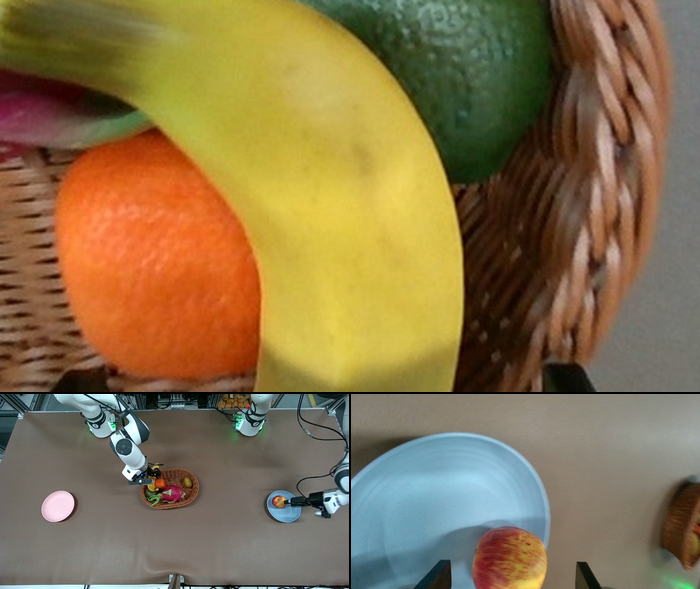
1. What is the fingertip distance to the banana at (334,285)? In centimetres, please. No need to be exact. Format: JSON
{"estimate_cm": 4}
